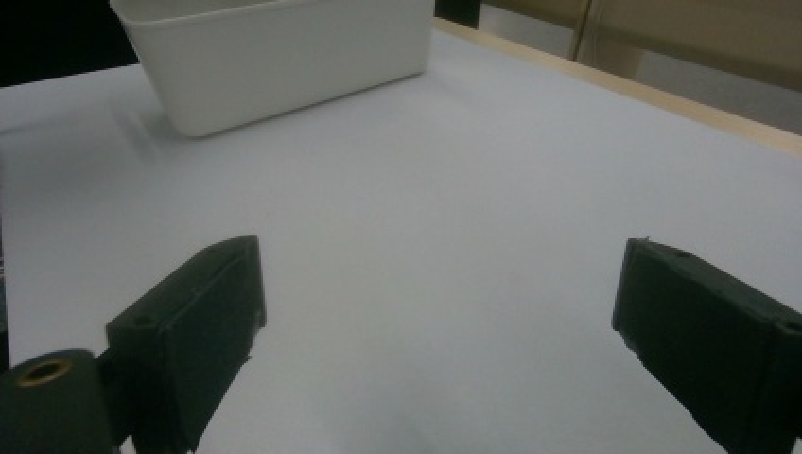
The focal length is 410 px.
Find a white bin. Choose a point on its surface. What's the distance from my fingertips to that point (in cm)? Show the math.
Where the fingertips would meet: at (432, 250), depth ≈ 11.2 cm
White bin: at (246, 59), depth ≈ 32.4 cm
Ahead = object depth - fingertip depth = 32.4 - 11.2 = 21.2 cm
Right of the fingertips ≈ -13.0 cm
Down from the fingertips ≈ -13.9 cm
Distance = √(ahead² + right² + down²) = √(21.2² + (-13.0)² + (-13.9)²) = 28.5 cm
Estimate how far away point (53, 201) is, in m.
0.281
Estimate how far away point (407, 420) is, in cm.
17.4
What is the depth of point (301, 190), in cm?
29.2
